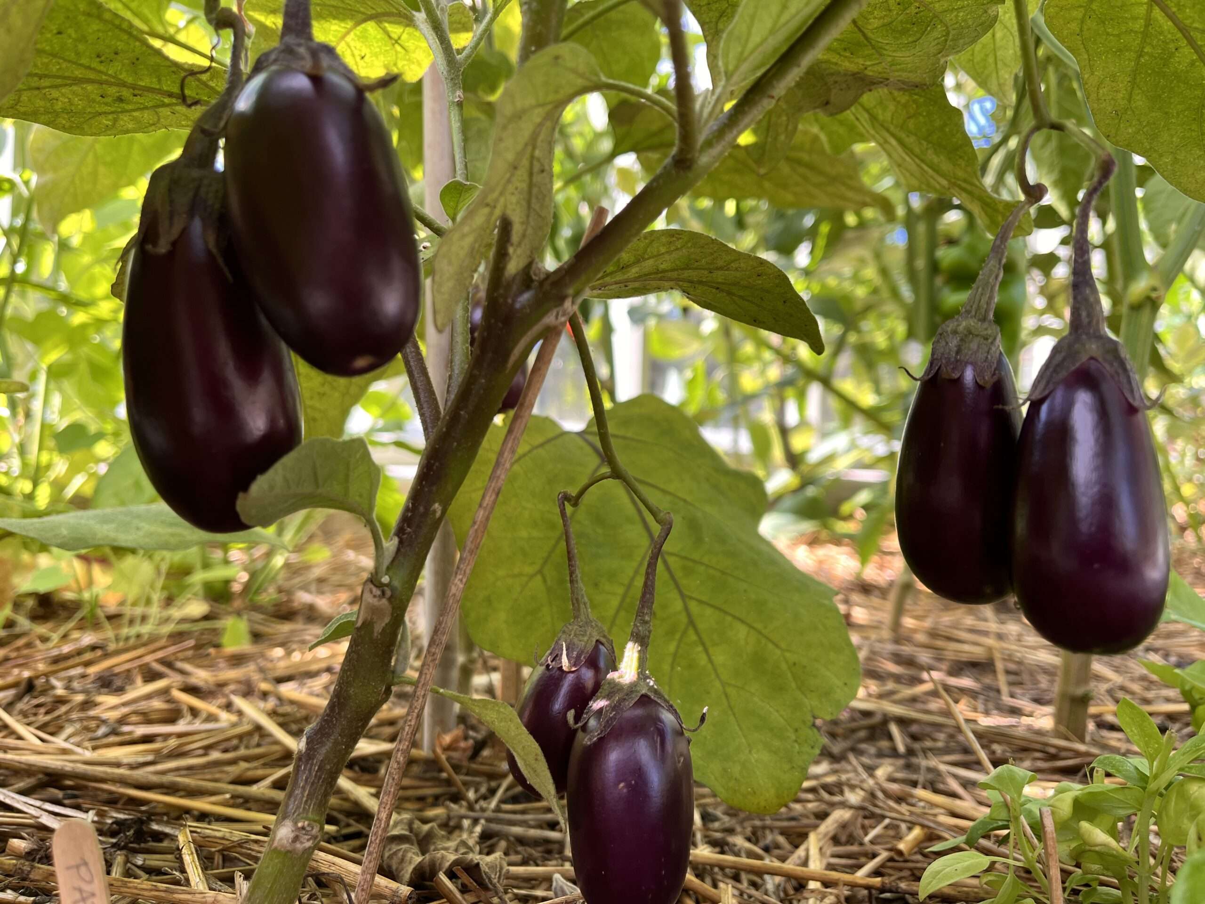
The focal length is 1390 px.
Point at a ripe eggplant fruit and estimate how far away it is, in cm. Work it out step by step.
Position in the image: (1088, 486)
Endpoints: (1092, 652), (1103, 160)
Apparent size = √((1103 − 1092)² + (652 − 160)²) = 492 px
Physical size ≈ 19.6 cm
Distance from the camera = focal length × physical size / apparent size = 1390 × 19.6 / 492 = 55.4 cm
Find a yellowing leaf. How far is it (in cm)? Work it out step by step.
Position in the image: (516, 171)
Endpoints: (444, 328), (574, 44)
Apparent size = √((574 − 444)² + (328 − 44)²) = 312 px
Physical size ≈ 10.9 cm
Distance from the camera = focal length × physical size / apparent size = 1390 × 10.9 / 312 = 48.6 cm
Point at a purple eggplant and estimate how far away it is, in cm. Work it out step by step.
Position in the image: (200, 336)
Endpoints: (211, 528), (218, 11)
Apparent size = √((218 − 211)² + (528 − 11)²) = 517 px
Physical size ≈ 17.4 cm
Distance from the camera = focal length × physical size / apparent size = 1390 × 17.4 / 517 = 46.8 cm
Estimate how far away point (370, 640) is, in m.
0.529
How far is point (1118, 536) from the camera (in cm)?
54.3
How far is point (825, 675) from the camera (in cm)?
74.6
